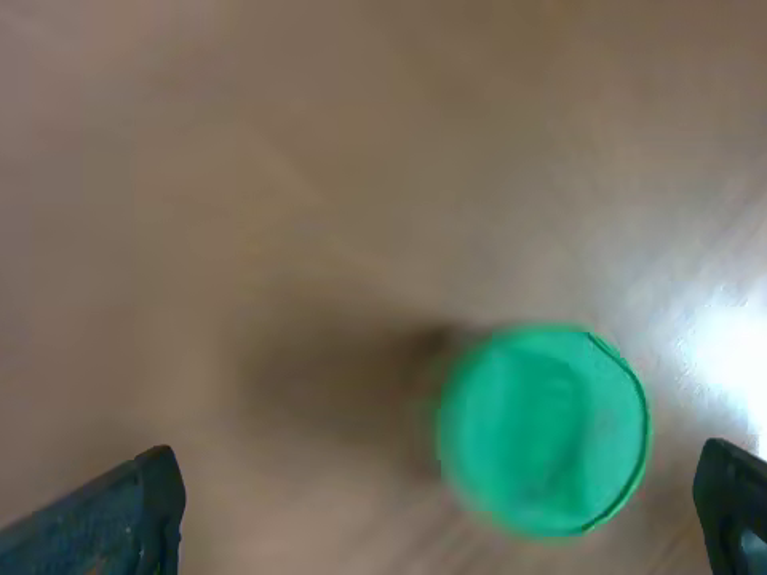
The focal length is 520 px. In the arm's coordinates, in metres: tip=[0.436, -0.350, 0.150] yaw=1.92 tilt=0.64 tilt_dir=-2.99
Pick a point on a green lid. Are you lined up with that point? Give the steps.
Green lid: pixel (542, 427)
Going straight down, the gripper lands at: (393, 414)
Gap right in the picture ≈ 0.043 m
Gap up in the picture ≈ 0.001 m
Picture right, in the arm's axes = (cos(yaw), sin(yaw)) = (cos(1.92), sin(1.92)) = (-0.342, 0.940)
Picture up, in the arm's axes = (-sin(yaw), cos(yaw)) = (-0.940, -0.342)
Move = gap right × picture right + gap up × picture up = 0.043 × (-0.342, 0.940) + 0.001 × (-0.940, -0.342) = (-0.016, 0.040) m
New position = tip + move = (0.436, -0.350) + (-0.016, 0.040) = (0.420, -0.310) m
Length of the move = √((-0.016)² + 0.040²) = 0.043 m
Lined up (within 0.02 m)? 0.043 ≥ 0.02, so no
